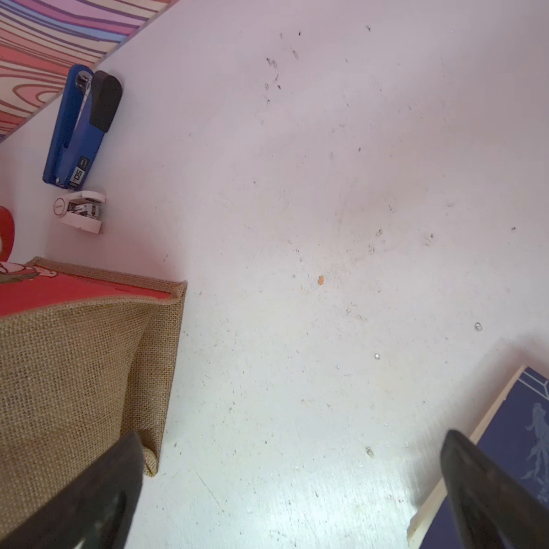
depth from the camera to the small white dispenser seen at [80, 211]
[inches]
About 15.4 inches from the camera.
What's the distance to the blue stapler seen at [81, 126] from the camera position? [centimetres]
39.8 centimetres from the camera.
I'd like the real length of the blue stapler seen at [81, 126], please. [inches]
Approximately 5.9 inches.
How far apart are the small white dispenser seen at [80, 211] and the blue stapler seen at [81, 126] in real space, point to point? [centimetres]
Looks like 10.5 centimetres.
